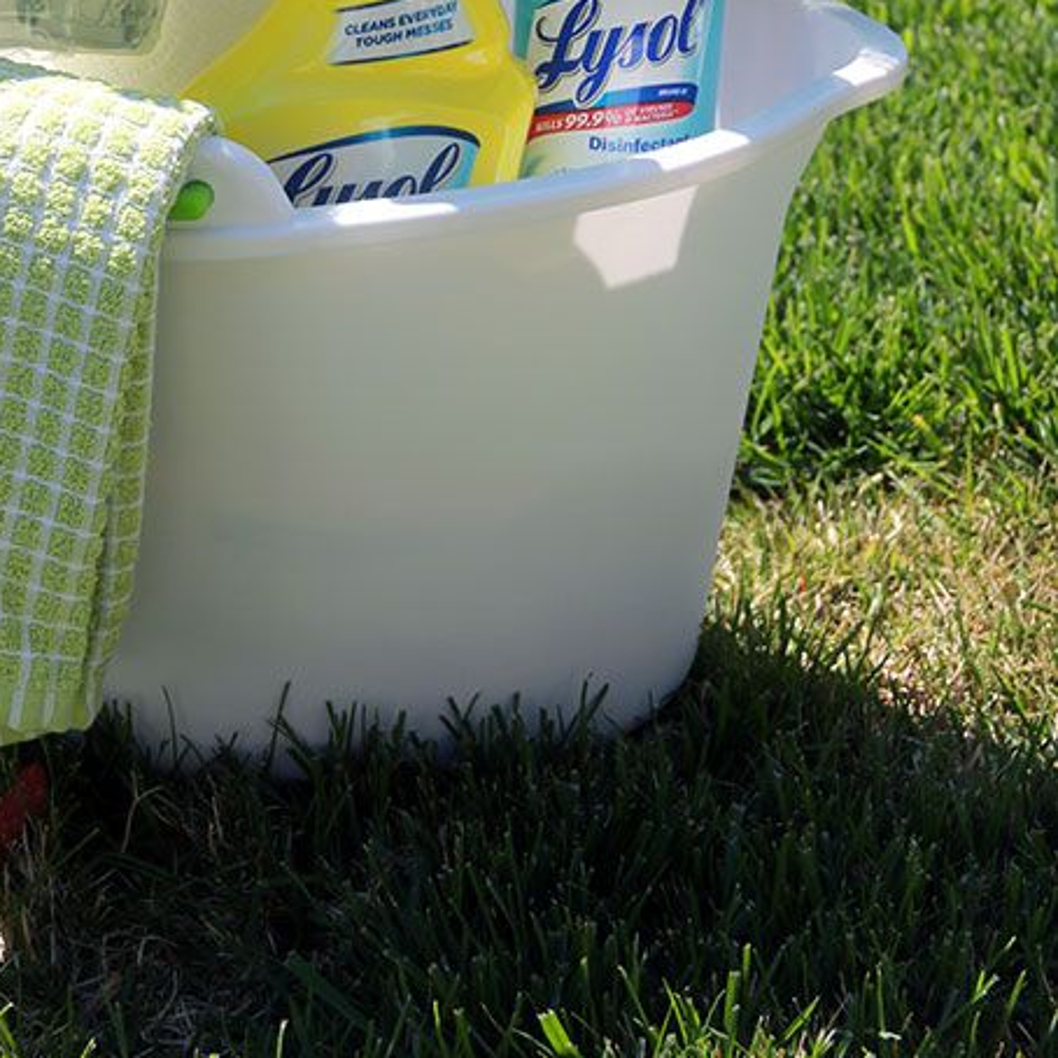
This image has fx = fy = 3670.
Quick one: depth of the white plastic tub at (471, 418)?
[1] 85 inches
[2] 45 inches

[2] 45 inches

